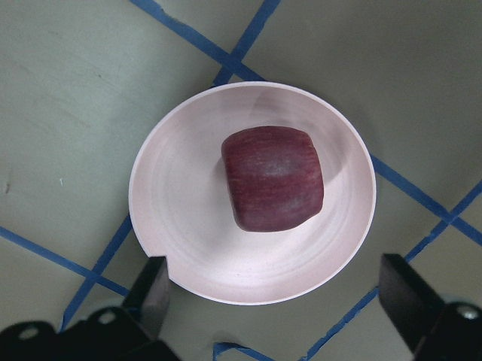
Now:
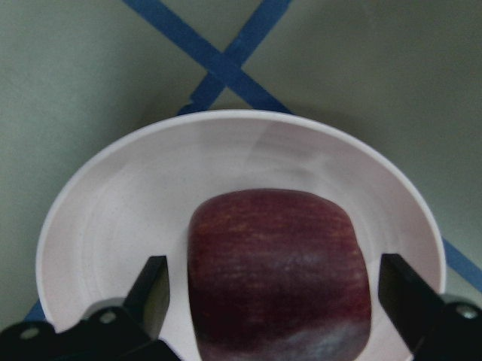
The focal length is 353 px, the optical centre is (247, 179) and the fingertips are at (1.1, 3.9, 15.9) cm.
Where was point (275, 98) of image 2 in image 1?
[262, 77]
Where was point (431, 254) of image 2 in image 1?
[364, 164]
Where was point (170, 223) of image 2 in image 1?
[205, 163]
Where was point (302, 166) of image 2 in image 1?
[282, 117]
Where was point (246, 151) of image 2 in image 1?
[248, 111]
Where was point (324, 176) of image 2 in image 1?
[296, 122]
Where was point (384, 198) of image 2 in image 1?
[332, 130]
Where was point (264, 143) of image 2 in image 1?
[259, 104]
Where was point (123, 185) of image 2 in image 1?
[177, 139]
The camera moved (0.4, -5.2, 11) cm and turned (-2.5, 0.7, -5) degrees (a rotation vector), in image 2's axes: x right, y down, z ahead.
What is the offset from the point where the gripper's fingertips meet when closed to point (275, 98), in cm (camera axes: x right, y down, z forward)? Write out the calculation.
Same point in image 1: (262, 77)
Lens distortion: small
Corrected for the turn = (262, 77) rotated by (2.5, -0.7, 5) degrees = (267, 62)
Disparity in y = 62 − 98 = -36 px
Pixels from centre = 62 − 179 = -117 px
Depth = (focal length × move down − pixels from centre × move ahead) ÷ disparity = (353 × (-5.2) − (-117) × 11) ÷ (-36) = (-1835.6 − (-1287)) ÷ (-36) = -548.6 ÷ (-36) = 15.2 cm
Right of the camera = (x − centre x) × depth ÷ focal length = (275 − 247) × 15.2 ÷ 353 = 1.2 cm
Down from the camera = (y − centre y) × depth ÷ focal length = (98 − 179) × 15.2 ÷ 353 = -3.5 cm
From the fingertips = (right, down, depth) − fingertips = (1.2, -3.5, 15.2) − (1.1, 3.9, 15.9) = (0.1, -7.4, -0.7) cm
Between the fingers? no
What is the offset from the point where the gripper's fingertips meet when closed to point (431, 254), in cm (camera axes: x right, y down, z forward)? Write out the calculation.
Same point in image 1: (364, 164)
Lens distortion: small
Corrected for the turn = (364, 164) rotated by (2.5, -0.7, 5) degrees = (361, 159)
Disparity in y = 159 − 254 = -95 px
Pixels from centre = 159 − 179 = -20 px
Depth = (focal length × move down − pixels from centre × move ahead) ÷ disparity = (353 × (-5.2) − (-20) × 11) ÷ (-95) = (-1835.6 − (-220)) ÷ (-95) = -1615.6 ÷ (-95) = 17.0 cm
Right of the camera = (x − centre x) × depth ÷ focal length = (431 − 247) × 17.0 ÷ 353 = 8.9 cm
Down from the camera = (y − centre y) × depth ÷ focal length = (254 − 179) × 17.0 ÷ 353 = 3.6 cm
From the fingertips = (right, down, depth) − fingertips = (8.9, 3.6, 17.0) − (1.1, 3.9, 15.9) = (7.8, -0.3, 1.1) cm
Between the fingers? no
